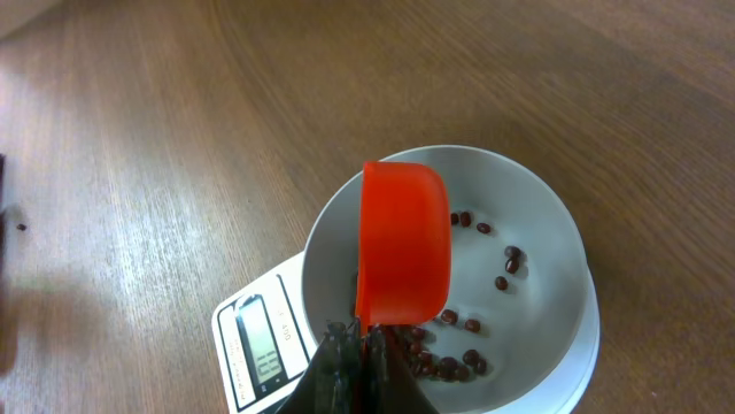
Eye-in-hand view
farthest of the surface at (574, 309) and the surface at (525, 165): The surface at (525, 165).
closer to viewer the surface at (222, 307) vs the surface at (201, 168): The surface at (222, 307).
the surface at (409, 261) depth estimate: 103 mm.
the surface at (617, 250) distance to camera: 222 mm.
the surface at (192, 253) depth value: 313 mm.
